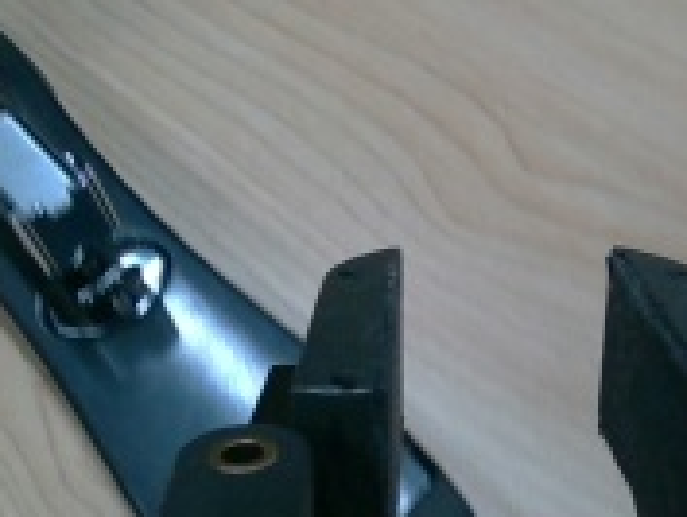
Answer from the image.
### Is the spot at x=285, y=355 more in the foreground than the spot at x=265, y=250?
A. No B. Yes
B.

### Which is nearer to us in this shot, the spot at x=335, y=483 or the spot at x=149, y=157?
A. the spot at x=335, y=483 B. the spot at x=149, y=157
A.

### how far is the spot at x=149, y=157 from the spot at x=285, y=355 in real life
A. 18.2 centimeters B. 8.6 centimeters
B.

### Estimate how far from the lens the spot at x=258, y=134 is.
A. 45.6 centimeters B. 23.5 centimeters
B.

### In three-dimensional space, how far apart are the spot at x=122, y=134 and the spot at x=265, y=250?
A. 2.8 centimeters B. 29.3 centimeters C. 13.5 centimeters D. 6.2 centimeters
D.

### Tell me how far into the scene the spot at x=141, y=110 sits, measured from the camera.
A. 44.0 centimeters B. 13.8 centimeters C. 24.7 centimeters D. 7.8 centimeters
C.

